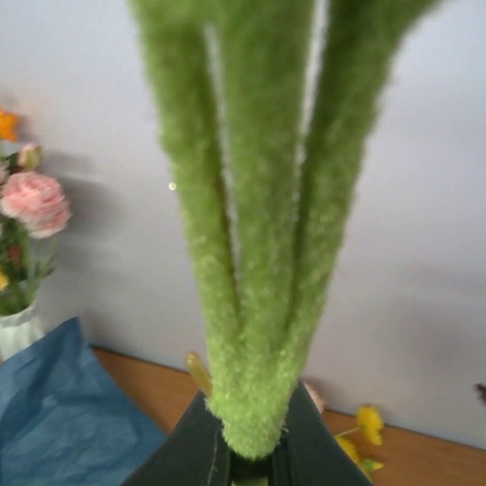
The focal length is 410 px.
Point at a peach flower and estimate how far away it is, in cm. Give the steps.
Position in the image: (33, 199)
Edges: (8, 179), (65, 226)
Span in pixels = √((65 - 8)² + (226 - 179)²) = 74 px
Physical span ≈ 10.1 cm
Distance from the camera = focal length · physical span / span in pixels = 410 · 10.1 / 74 = 56.0 cm
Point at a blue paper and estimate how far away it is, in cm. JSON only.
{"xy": [46, 419], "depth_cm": 61.6}
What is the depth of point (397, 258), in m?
0.558
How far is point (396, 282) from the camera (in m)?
0.576
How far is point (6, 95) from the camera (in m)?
0.615
